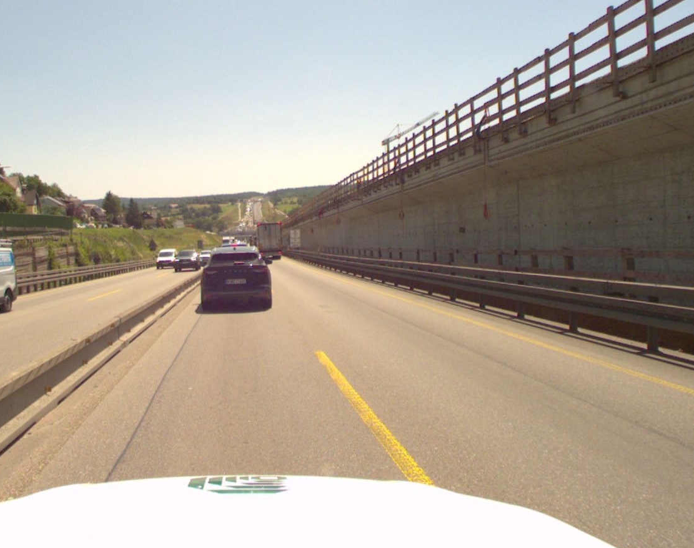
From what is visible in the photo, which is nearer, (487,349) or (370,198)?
(487,349)

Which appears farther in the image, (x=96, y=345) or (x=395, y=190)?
(x=395, y=190)

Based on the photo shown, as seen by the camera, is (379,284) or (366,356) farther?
(379,284)

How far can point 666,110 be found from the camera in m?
12.7

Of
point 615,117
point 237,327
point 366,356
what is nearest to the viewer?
point 366,356

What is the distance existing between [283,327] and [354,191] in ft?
102

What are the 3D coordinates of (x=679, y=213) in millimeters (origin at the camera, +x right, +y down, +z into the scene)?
(6606, -1268, 14046)

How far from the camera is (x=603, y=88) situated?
46.7ft

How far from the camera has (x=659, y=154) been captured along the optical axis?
47.5 feet

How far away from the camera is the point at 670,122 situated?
512 inches

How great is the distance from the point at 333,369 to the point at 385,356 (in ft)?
3.90

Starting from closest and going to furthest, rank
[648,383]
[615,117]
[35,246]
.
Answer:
[648,383]
[615,117]
[35,246]

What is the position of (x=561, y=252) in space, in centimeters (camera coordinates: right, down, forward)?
(484, -54, 1555)

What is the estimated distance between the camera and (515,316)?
13.5 m

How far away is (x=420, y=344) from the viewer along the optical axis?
383 inches

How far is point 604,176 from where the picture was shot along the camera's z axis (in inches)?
646

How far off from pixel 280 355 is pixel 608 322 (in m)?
6.44

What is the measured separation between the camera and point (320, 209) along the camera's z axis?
60202 millimetres

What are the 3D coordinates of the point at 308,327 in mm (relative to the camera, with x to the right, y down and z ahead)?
(-829, 992, 11574)

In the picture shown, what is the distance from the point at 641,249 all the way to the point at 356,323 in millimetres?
7229

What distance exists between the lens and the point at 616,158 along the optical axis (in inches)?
623

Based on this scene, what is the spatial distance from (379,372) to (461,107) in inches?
644

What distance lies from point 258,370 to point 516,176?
49.3ft
